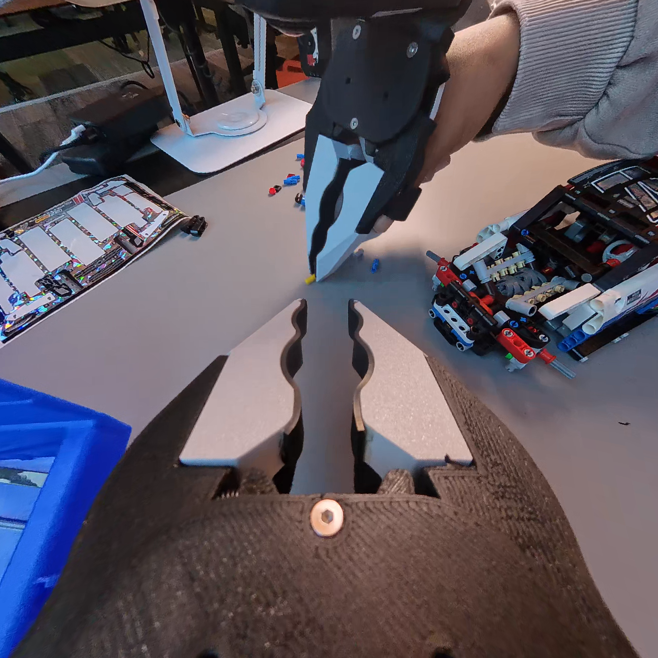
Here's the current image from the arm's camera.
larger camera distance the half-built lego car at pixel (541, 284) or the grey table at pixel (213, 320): grey table
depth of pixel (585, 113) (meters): 0.183
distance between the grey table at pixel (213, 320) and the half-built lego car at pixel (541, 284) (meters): 0.248
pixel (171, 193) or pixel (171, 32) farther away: pixel (171, 32)
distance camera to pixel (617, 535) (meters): 0.142
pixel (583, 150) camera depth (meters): 0.204
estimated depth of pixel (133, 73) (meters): 2.680
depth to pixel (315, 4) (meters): 0.097
